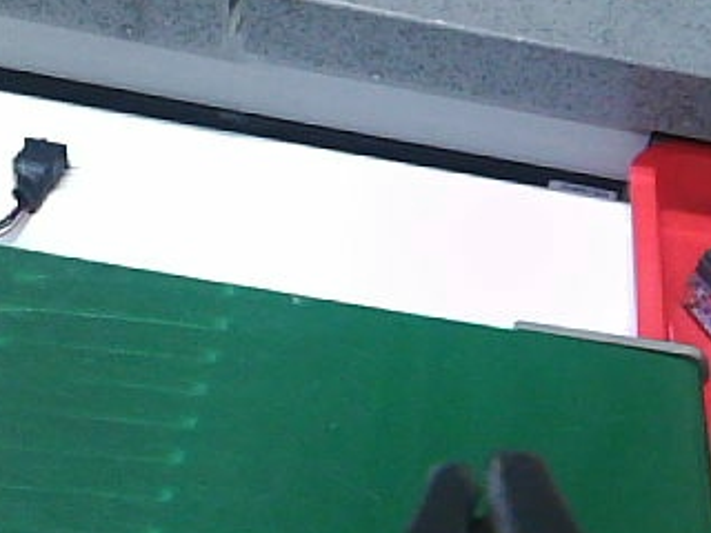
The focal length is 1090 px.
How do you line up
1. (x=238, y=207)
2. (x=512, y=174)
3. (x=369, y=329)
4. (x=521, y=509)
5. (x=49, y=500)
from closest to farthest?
(x=521, y=509) → (x=49, y=500) → (x=369, y=329) → (x=238, y=207) → (x=512, y=174)

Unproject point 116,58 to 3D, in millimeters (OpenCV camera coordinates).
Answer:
(-124, -109, 591)

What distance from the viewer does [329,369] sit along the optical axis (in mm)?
401

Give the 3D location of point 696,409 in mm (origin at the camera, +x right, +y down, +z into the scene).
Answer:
(128, 54, 403)

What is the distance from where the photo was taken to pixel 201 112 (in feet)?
1.999

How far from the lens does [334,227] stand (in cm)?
55.8

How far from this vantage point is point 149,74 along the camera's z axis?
23.44 inches

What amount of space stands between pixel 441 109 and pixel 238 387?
0.240 metres

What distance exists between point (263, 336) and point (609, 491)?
137mm

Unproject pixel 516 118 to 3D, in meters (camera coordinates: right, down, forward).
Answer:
(0.085, -0.079, 0.574)

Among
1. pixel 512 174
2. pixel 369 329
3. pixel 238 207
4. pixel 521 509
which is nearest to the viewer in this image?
pixel 521 509

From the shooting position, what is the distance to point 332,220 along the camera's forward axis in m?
0.562

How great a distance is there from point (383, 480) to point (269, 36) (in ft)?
0.860

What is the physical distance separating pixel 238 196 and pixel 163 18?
94 millimetres

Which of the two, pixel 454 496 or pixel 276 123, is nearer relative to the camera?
pixel 454 496

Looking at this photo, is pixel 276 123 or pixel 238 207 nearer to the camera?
pixel 238 207

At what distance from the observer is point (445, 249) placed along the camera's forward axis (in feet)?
1.821

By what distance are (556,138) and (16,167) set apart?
272 millimetres

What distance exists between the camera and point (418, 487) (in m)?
0.370

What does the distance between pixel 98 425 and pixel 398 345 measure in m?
0.109

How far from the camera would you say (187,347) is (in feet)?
1.322

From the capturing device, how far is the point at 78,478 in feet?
1.189

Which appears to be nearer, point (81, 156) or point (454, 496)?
point (454, 496)
